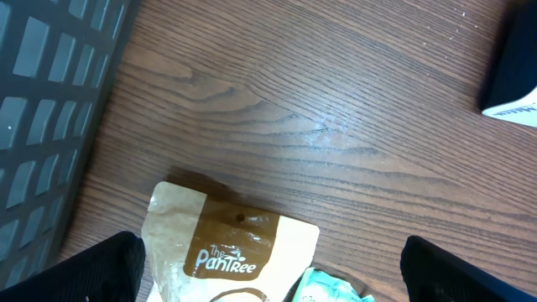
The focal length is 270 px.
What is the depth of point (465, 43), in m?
0.255
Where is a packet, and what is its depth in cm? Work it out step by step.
Pixel: (230, 251)
Edge pixels: (141, 235), (296, 279)
Span in pixels = sqrt((296 - 141)^2 + (279 - 235)^2) = 161 px
Real span ≈ 14.3 cm
Depth = focal length * real span / span in pixels = 270 * 14.3 / 161 = 24.0 cm
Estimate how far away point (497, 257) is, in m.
0.280
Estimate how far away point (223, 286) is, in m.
0.231
